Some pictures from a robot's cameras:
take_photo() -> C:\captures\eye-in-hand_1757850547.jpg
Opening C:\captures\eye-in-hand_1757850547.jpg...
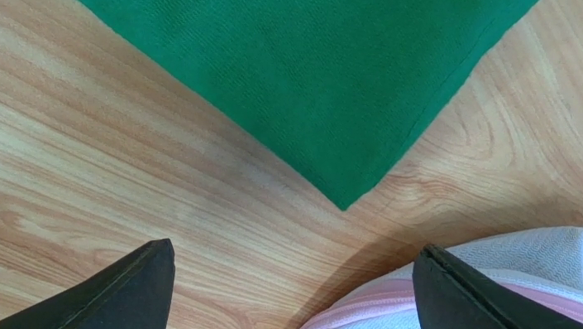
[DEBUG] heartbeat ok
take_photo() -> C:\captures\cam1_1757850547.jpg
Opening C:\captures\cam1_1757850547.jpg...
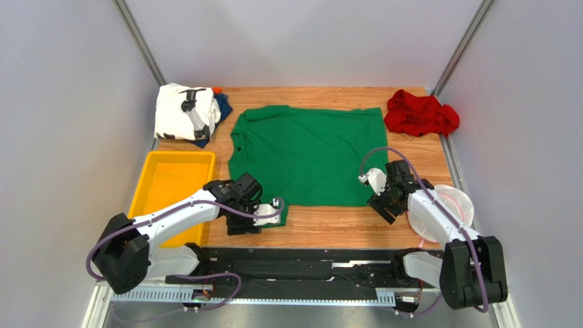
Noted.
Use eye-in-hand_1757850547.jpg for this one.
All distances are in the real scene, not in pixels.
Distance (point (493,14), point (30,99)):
120 mm
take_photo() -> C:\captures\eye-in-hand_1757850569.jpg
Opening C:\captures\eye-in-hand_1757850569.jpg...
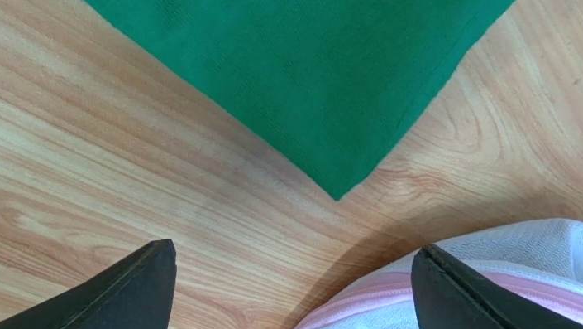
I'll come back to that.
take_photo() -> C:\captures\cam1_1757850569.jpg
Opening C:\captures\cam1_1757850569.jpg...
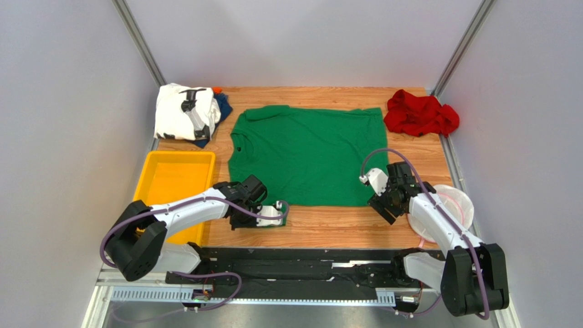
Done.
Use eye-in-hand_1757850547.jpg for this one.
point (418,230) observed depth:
189 mm
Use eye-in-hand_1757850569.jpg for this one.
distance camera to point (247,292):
190 mm
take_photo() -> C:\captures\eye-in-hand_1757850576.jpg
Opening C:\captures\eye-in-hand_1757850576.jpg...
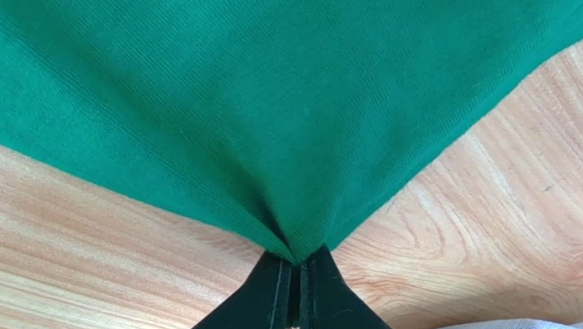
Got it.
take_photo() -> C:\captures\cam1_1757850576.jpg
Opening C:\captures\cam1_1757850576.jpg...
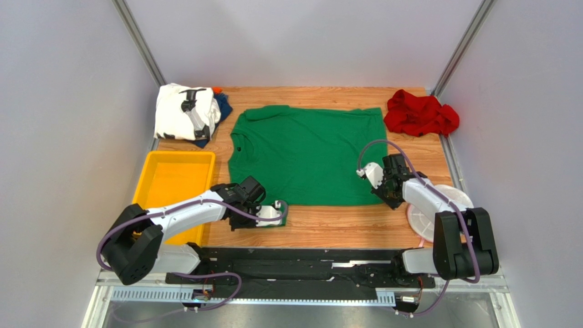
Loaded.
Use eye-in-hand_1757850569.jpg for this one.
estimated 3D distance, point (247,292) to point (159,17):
103 mm
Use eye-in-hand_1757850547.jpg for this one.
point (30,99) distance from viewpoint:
129 mm
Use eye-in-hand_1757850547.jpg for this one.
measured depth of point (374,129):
153 mm
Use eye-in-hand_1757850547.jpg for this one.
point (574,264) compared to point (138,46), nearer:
point (138,46)
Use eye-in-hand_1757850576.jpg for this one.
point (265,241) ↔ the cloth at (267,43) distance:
53 mm
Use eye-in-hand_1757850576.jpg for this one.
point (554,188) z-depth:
164 mm
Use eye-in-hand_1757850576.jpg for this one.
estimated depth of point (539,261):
185 mm
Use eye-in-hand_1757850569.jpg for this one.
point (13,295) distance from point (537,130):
180 mm
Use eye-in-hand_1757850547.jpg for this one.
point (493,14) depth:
143 mm
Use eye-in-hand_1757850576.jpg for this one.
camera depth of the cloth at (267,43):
117 mm
